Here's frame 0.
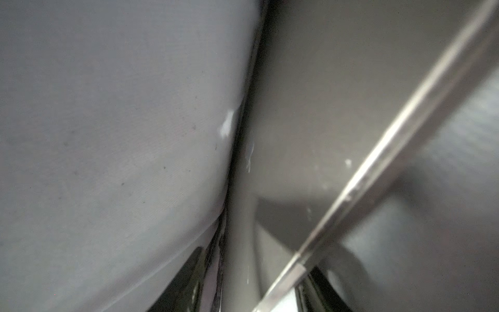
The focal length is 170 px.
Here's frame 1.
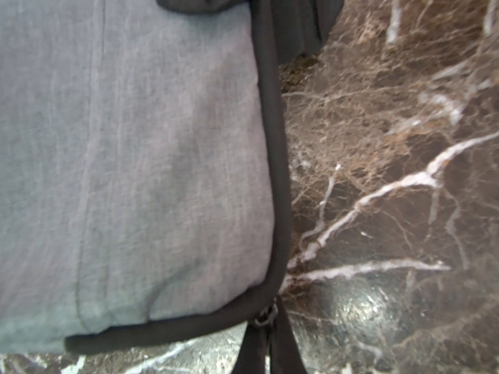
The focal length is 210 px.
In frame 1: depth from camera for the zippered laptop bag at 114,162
8.3 centimeters
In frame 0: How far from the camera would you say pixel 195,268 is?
8.2 centimeters
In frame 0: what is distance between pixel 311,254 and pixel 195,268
5.3 centimeters
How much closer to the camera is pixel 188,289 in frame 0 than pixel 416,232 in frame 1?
3.9 centimeters
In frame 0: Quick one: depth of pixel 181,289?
6.7 centimeters
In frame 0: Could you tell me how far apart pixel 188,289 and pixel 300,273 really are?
4.8 centimeters
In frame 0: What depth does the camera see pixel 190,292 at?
7.6 centimeters
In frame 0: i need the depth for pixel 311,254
7.0 centimeters
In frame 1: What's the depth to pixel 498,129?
10.8 centimeters
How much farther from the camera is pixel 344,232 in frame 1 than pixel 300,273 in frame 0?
4.3 centimeters
